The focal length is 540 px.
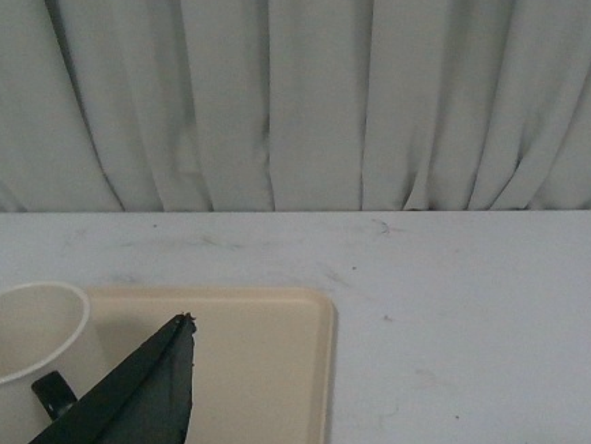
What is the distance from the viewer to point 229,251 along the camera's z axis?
22.70 inches

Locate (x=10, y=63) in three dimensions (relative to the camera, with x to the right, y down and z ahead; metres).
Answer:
(-0.268, -0.150, 0.529)

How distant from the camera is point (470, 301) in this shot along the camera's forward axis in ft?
1.584

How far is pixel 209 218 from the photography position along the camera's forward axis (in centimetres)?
63.3

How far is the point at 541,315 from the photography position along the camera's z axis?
46.0 cm

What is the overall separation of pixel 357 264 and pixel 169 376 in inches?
18.10

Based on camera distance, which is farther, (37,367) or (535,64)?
(535,64)

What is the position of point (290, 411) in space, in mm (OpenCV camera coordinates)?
(-3, 137, 401)

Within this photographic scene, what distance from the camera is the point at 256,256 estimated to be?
0.566 metres

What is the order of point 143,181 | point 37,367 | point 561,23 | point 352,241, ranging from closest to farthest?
point 37,367 → point 561,23 → point 352,241 → point 143,181

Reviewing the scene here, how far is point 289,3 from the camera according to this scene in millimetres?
456

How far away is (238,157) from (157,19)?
15.7cm

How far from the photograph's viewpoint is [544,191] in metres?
0.579

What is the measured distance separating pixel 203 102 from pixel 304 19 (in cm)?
13.1

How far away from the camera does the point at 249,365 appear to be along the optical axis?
1.444 feet

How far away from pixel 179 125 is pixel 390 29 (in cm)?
23.7

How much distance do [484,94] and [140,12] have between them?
32.7cm

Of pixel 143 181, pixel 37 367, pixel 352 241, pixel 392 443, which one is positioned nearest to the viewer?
pixel 37 367

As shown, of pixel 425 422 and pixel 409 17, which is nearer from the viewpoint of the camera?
pixel 425 422

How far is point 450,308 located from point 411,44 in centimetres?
23.9

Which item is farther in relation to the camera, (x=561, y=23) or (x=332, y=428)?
(x=561, y=23)

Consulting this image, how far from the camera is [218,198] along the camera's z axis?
628 millimetres

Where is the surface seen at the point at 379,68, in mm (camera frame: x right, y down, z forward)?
(77, -142, 490)
